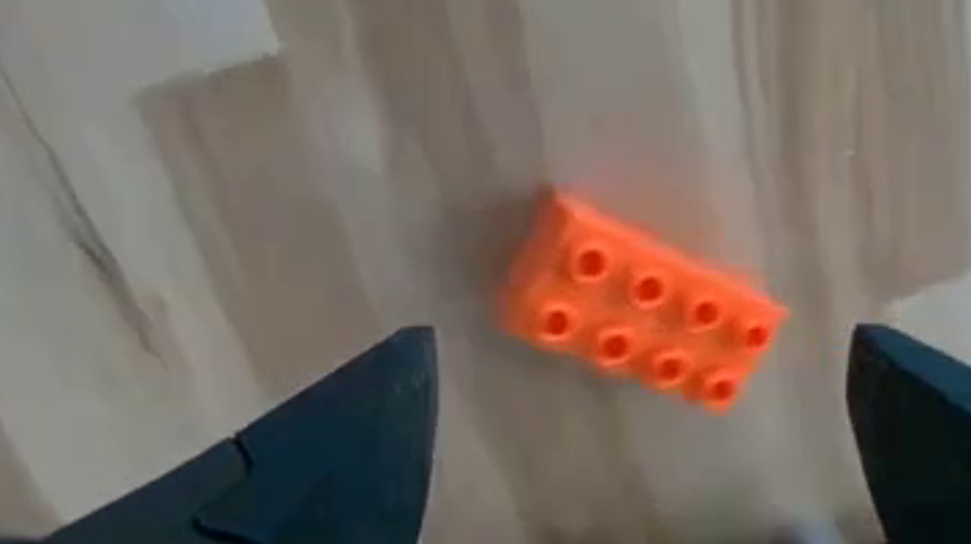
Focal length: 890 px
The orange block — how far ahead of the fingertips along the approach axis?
Along where the gripper points, the separation between its tips and the orange block is 9.2 cm.
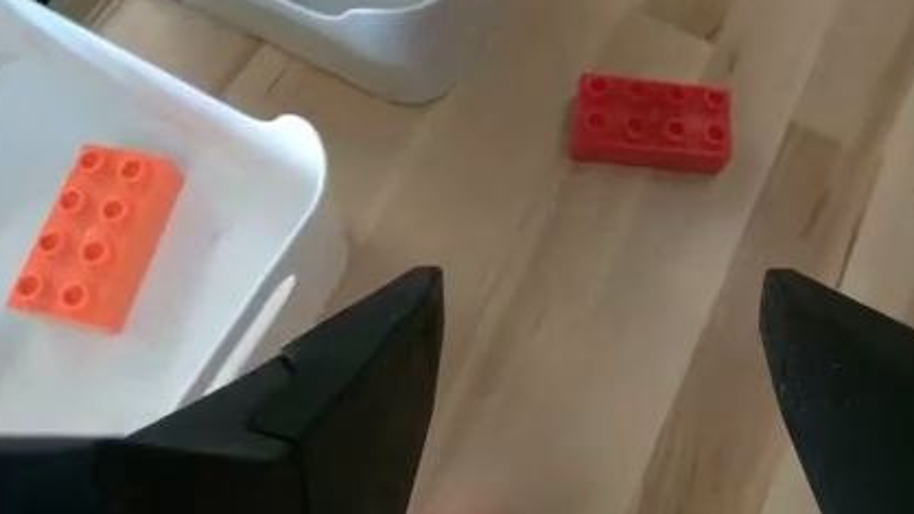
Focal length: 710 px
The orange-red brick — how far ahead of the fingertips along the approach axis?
Along where the gripper points, the separation between its tips and the orange-red brick is 12.7 cm.
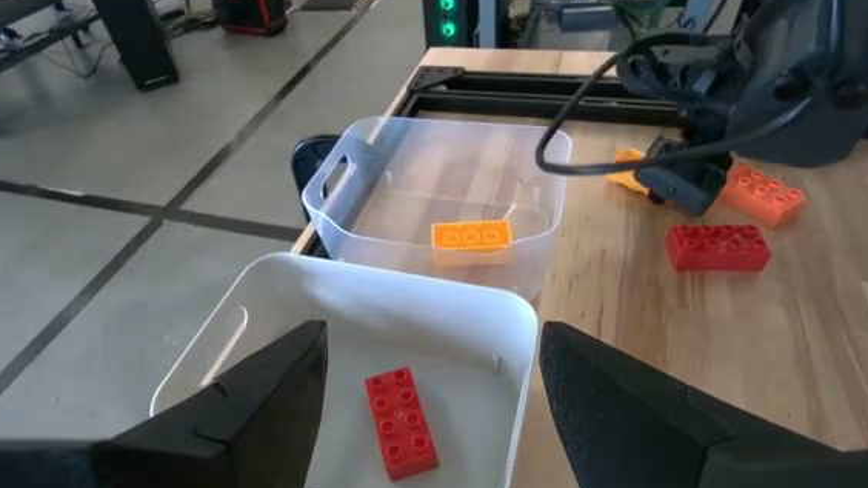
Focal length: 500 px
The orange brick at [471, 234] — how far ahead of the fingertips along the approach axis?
Along where the gripper points, the separation between its tips and the orange brick at [471, 234] is 29.1 cm.
